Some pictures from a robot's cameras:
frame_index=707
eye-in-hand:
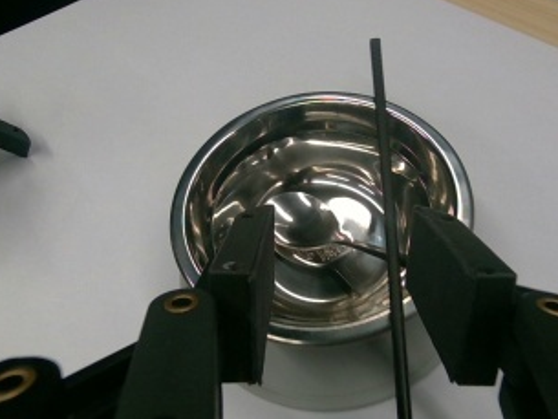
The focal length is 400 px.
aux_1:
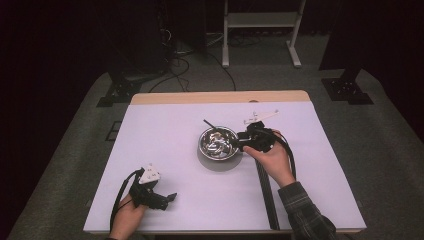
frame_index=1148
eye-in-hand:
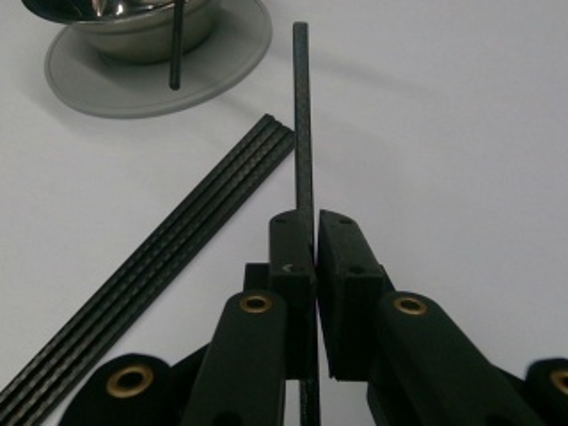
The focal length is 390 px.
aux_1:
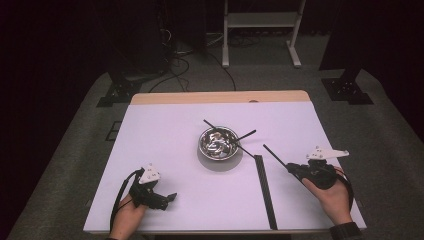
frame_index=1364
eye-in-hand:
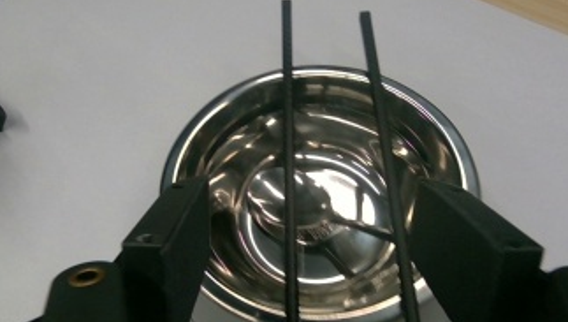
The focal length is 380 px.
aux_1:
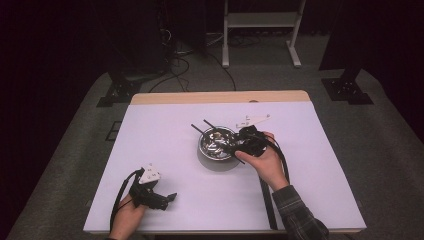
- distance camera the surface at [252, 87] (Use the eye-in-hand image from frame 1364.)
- I'd estimate 8.0 inches.
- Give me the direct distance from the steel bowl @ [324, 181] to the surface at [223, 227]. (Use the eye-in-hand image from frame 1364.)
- I get 2.4 inches.
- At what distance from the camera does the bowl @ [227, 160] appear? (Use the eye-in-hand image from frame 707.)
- It's 8.4 inches away.
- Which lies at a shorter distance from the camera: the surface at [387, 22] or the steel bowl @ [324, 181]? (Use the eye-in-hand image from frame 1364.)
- That would be the steel bowl @ [324, 181].
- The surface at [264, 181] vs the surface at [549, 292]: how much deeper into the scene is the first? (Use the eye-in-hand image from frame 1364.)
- 5.6 inches behind.
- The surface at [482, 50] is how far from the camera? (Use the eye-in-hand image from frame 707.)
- 11.6 inches.
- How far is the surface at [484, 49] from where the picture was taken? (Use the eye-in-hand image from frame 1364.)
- About 11.2 inches.
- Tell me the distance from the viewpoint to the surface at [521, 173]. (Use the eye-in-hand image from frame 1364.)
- I'd estimate 8.8 inches.
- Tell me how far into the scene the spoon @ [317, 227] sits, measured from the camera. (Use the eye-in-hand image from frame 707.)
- Somewhere near 8.7 inches.
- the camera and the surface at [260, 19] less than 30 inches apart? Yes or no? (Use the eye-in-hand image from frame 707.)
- Yes.
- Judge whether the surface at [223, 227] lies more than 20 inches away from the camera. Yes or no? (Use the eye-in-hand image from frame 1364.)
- No.
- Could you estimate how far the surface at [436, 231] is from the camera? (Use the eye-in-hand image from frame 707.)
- Roughly 3.4 inches from the viewpoint.
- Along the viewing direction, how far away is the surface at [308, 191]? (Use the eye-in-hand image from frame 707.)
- Estimated at 9.0 inches.
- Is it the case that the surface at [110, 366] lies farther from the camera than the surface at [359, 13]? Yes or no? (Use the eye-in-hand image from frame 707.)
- No.
